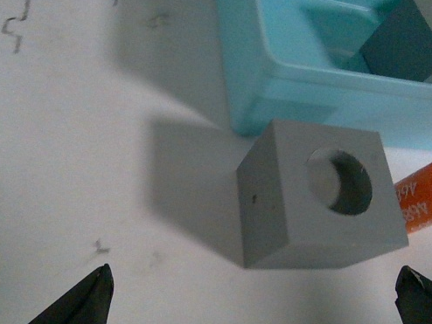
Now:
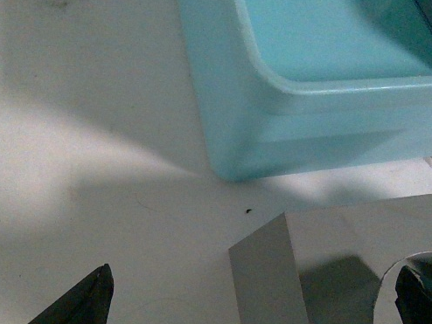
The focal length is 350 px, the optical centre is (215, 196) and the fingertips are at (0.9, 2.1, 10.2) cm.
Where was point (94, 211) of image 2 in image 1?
[161, 137]
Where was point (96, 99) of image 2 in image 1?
[168, 79]
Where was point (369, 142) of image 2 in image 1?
[319, 116]
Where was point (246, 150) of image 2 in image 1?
[254, 105]
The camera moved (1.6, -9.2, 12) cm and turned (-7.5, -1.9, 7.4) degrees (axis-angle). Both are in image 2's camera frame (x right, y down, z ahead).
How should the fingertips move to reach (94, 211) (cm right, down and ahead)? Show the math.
In image 1: (161, 137)
Lens distortion: small
Without the rotation = (161, 137) rotated by (7.5, 1.9, -7.4) degrees = (161, 96)
Disparity in y = 96 - 211 = -115 px
Pixels from centre = 96 - 196 = -100 px
Depth = (focal length · move down - pixels from centre · move ahead) / disparity = (350 · (-9.2) - (-100) · 12) / (-115) = (-3220 - (-1200)) / (-115) = -2020 / (-115) = 17.6 cm
Right of the camera = (x - centre x) · depth / focal length = (94 - 215) · 17.6 / 350 = -6.1 cm
Down from the camera = (y - centre y) · depth / focal length = (211 - 196) · 17.6 / 350 = 0.8 cm
From the fingertips = (right, down, depth) - fingertips = (-6.1, 0.8, 17.6) - (0.9, 2.1, 10.2) = (-7.0, -1.3, 7.4) cm
Between the fingers? no
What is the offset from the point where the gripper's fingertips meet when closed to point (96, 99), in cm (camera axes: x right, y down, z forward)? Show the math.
In image 1: (168, 79)
Lens distortion: small
Without the rotation = (168, 79) rotated by (7.5, 1.9, -7.4) degrees = (159, 33)
Disparity in y = 33 - 99 = -66 px
Pixels from centre = 33 - 196 = -163 px
Depth = (focal length · move down - pixels from centre · move ahead) / disparity = (350 · (-9.2) - (-163) · 12) / (-66) = (-3220 - (-1956)) / (-66) = -1264 / (-66) = 19.2 cm
Right of the camera = (x - centre x) · depth / focal length = (96 - 215) · 19.2 / 350 = -6.5 cm
Down from the camera = (y - centre y) · depth / focal length = (99 - 196) · 19.2 / 350 = -5.3 cm
From the fingertips = (right, down, depth) - fingertips = (-6.5, -5.3, 19.2) - (0.9, 2.1, 10.2) = (-7.4, -7.4, 9.0) cm
Between the fingers? no
